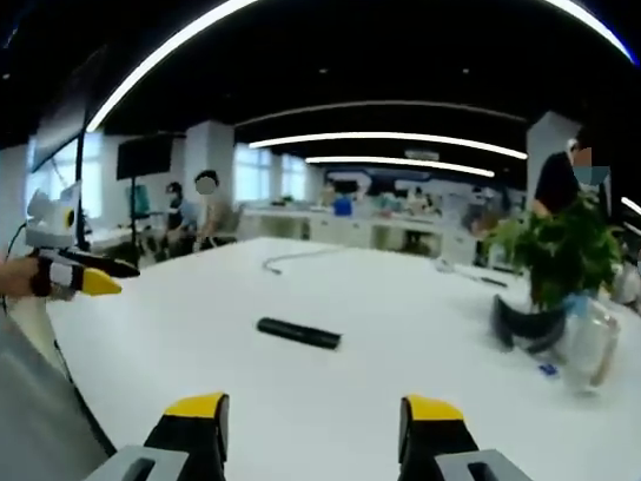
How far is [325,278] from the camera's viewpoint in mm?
721

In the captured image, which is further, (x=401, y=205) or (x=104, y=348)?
(x=401, y=205)

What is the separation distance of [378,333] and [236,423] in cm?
29.7

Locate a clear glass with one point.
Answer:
(587,344)

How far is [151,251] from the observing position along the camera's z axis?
1975mm

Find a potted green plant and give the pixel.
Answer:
(553, 257)

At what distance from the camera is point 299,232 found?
150.39 inches

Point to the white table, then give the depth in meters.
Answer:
[403,363], 0.332 meters

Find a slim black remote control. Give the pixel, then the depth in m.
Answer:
(299, 334), 0.393 m

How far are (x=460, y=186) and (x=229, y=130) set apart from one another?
465.1 cm

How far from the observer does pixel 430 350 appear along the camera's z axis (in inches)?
14.28

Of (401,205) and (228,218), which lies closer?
(228,218)

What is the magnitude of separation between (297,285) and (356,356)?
1.072ft

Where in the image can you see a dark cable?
(288, 257)

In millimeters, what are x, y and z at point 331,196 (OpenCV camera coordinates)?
(244, -964, 5364)

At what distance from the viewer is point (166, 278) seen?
65.8 cm

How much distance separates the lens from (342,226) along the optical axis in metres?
2.848

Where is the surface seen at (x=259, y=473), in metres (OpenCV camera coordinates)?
(-0.054, 0.208, 0.146)

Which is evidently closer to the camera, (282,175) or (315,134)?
(315,134)

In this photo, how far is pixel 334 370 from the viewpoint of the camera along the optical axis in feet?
1.034

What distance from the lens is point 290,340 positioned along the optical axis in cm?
39.2

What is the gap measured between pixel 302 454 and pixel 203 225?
96.75 inches
